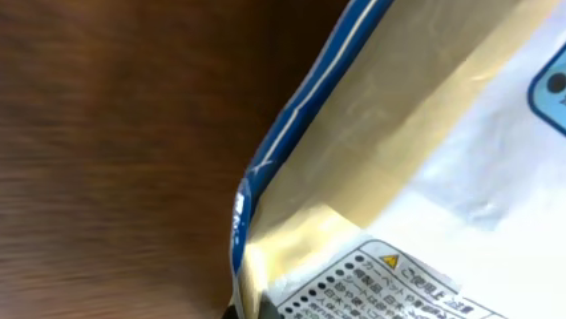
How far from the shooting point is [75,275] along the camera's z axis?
8.6cm

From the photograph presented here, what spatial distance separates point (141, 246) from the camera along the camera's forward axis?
0.088 m

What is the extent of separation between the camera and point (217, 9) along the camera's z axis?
0.073m

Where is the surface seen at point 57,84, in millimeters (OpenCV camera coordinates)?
(-38, -13, 70)

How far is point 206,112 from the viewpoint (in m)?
0.080

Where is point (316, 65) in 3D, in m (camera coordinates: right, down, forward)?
(0.006, -0.017, 0.078)

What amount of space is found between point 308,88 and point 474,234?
1.69 inches

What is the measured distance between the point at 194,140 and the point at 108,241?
2.8 centimetres

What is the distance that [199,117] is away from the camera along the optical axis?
8.0 centimetres

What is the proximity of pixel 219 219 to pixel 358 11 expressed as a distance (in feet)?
0.161

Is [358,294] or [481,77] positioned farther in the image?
[358,294]

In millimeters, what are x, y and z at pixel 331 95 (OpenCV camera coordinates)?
(9, -12, 79)

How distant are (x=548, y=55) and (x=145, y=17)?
0.065 m

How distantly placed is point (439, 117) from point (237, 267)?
0.047 m

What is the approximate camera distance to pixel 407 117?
78 millimetres

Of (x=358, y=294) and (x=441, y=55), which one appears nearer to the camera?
(x=441, y=55)

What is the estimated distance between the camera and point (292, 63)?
0.267 feet

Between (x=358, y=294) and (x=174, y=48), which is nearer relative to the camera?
(x=174, y=48)

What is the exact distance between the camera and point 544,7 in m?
0.068

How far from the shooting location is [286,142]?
0.082 m

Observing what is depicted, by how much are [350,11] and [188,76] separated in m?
0.030
